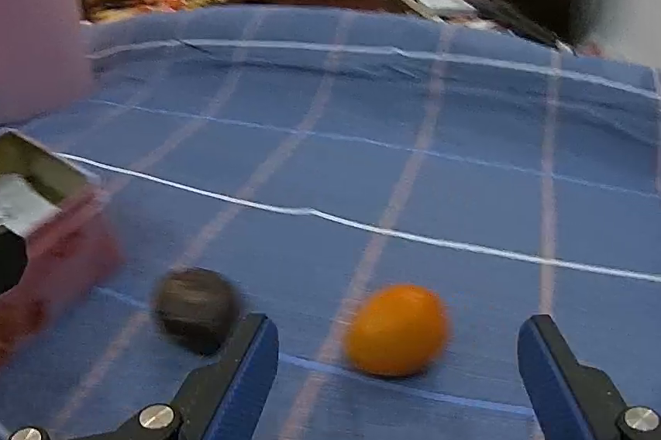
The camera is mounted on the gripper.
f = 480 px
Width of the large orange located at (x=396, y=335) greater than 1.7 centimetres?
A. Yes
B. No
A

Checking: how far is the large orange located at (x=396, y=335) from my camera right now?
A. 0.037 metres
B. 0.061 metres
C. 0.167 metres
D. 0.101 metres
C

